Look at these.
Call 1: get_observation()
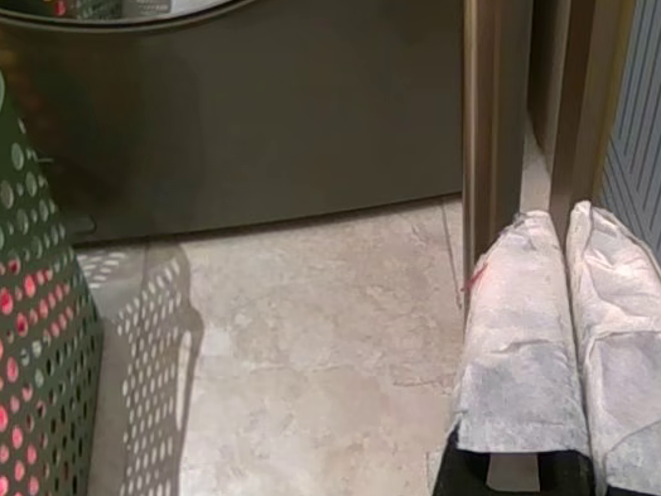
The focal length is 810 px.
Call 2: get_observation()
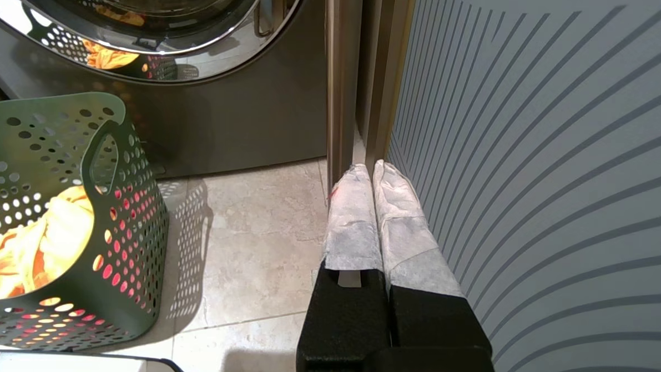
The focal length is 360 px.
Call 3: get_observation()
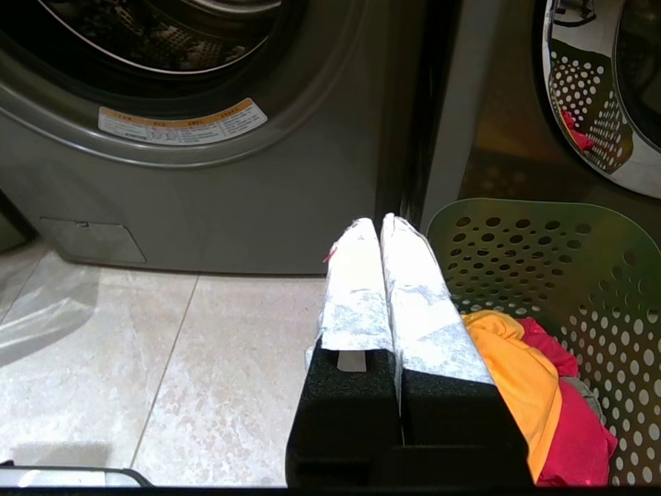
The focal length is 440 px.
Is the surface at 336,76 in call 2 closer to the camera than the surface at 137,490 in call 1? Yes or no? yes
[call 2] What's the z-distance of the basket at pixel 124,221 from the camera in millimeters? 581
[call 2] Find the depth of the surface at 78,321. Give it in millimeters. 526
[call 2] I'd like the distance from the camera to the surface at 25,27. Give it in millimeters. 586
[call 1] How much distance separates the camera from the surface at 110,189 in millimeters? 896
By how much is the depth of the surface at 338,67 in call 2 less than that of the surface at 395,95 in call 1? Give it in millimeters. 550
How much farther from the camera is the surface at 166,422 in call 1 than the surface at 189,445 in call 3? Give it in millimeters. 144
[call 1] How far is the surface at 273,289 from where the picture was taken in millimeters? 916
